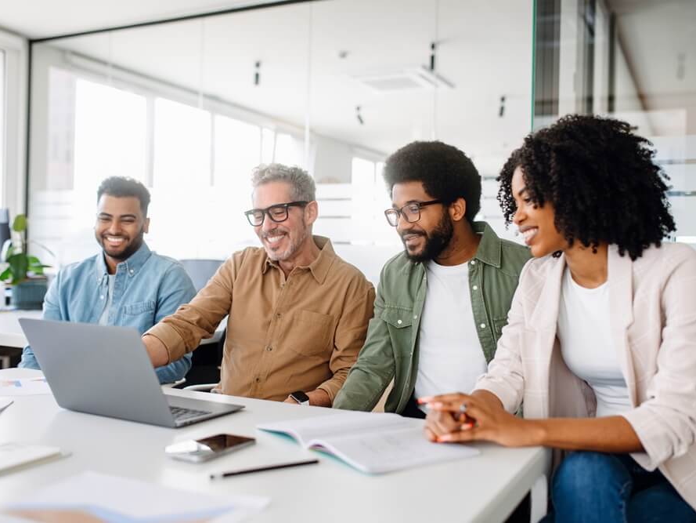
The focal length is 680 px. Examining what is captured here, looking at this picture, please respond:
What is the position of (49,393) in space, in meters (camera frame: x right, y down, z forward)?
(-0.69, 0.30, 1.58)

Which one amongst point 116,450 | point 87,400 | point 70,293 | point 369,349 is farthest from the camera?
point 70,293

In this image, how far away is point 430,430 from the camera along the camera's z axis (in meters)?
1.20

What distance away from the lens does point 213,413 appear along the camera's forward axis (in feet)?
4.49

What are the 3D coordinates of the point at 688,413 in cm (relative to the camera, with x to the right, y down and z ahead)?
(61, 27, 122)

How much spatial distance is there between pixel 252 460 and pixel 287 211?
1.29 metres

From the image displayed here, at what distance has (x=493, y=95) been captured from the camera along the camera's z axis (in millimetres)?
4286

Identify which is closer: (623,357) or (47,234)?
(623,357)

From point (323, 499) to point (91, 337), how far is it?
60 cm

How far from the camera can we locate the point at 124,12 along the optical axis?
5.19 metres

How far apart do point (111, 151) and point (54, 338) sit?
471 centimetres

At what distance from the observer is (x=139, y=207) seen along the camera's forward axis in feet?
8.96

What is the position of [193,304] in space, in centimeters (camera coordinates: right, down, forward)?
(-50, 14, 219)

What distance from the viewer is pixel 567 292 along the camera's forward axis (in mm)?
1572

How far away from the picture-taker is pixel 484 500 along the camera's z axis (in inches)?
36.4

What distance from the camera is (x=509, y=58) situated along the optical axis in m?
4.32

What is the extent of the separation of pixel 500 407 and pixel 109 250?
1.79 meters

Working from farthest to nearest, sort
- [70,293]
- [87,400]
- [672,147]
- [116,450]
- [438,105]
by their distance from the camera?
[438,105]
[672,147]
[70,293]
[87,400]
[116,450]

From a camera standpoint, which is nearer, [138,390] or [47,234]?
[138,390]

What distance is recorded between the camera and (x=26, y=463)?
1.04 m

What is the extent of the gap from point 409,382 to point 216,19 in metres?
4.02

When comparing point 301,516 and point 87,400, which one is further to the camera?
point 87,400

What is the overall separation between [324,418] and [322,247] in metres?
1.14
